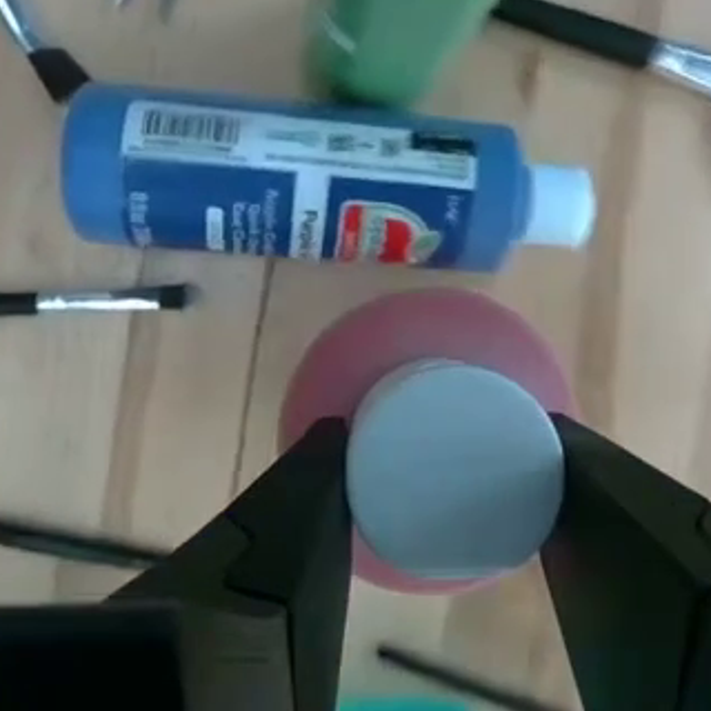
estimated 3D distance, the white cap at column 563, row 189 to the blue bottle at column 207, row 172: 112 mm
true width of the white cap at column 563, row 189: 22 mm
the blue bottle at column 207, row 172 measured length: 163 mm
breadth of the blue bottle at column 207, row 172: 45 mm
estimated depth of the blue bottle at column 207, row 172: 206 mm
